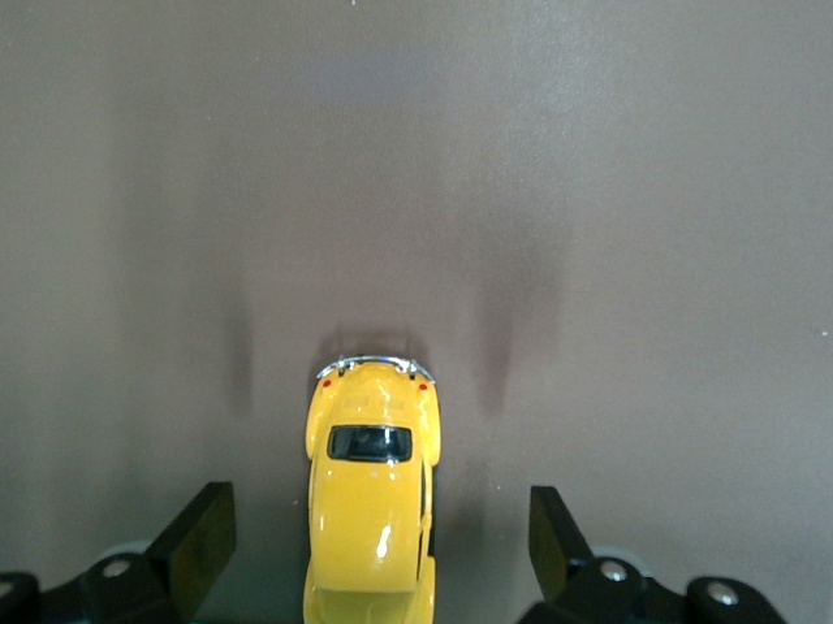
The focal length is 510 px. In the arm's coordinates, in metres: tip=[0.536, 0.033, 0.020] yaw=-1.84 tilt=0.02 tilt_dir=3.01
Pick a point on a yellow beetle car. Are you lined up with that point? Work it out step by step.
Yellow beetle car: at (374, 408)
Going straight down, the gripper lands at: (386, 497)
Offset right in the picture ≈ -0.004 m
Offset up in the picture ≈ 0.029 m
Picture right, in the arm's axes = (cos(yaw), sin(yaw)) = (cos(-1.84), sin(-1.84)) = (-0.266, -0.964)
Picture up, in the arm's axes = (-sin(yaw), cos(yaw)) = (0.964, -0.266)
Move = offset right * picture right + offset up * picture up = -0.004 * (-0.266, -0.964) + 0.029 * (0.964, -0.266) = (0.029, -0.004) m
Goal = tip + move = (0.536, 0.033) + (0.029, -0.004) = (0.565, 0.029) m
Length of the move = sqrt(0.029^2 + (-0.004)^2) = 0.029 m
Lined up (within 0.02 m)? 0.029 >= 0.02, so no
